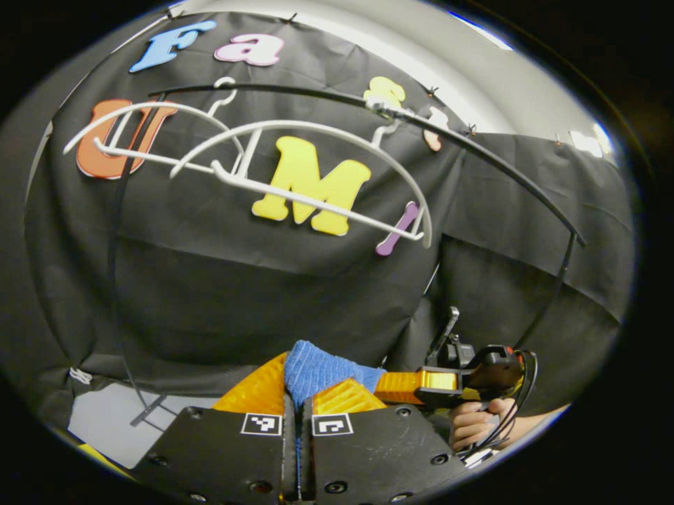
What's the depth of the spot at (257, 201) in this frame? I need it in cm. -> 57.4 centimeters
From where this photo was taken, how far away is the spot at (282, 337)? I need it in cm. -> 78.0 centimeters
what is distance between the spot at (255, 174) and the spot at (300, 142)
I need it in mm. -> 170 millimeters
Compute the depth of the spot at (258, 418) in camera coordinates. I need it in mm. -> 59 millimeters
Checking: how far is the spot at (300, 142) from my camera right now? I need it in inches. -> 22.6 inches
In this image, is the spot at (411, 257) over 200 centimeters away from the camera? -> no
